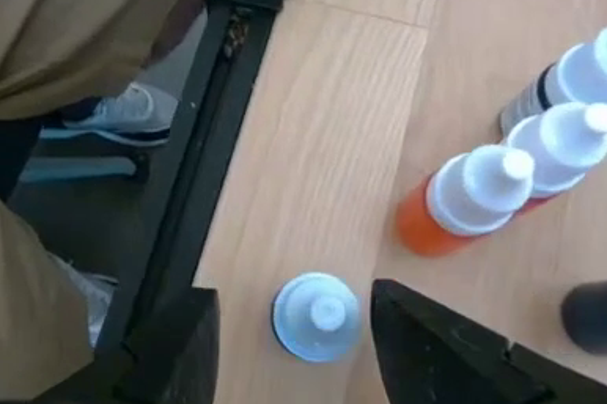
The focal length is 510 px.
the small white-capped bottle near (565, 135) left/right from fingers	50 mm to the right
